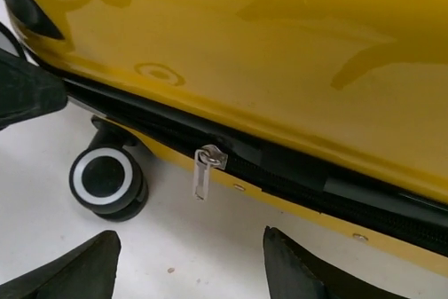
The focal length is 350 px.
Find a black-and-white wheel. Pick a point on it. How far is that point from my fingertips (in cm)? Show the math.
Where the fingertips would meet: pixel (190, 236), depth ~ 14.9 cm
Black-and-white wheel: pixel (107, 182), depth ~ 27.0 cm
Forward = object depth - fingertip depth = 27.0 - 14.9 = 12.1 cm
Right of the fingertips ~ -6.8 cm
Down from the fingertips ~ -2.6 cm
Total distance = sqrt(forward**2 + right**2 + down**2) = sqrt(12.1**2 + (-6.8)**2 + (-2.6)**2) = 14.1 cm
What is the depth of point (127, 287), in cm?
28.7
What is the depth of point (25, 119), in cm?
14.6
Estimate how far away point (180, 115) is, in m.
0.170
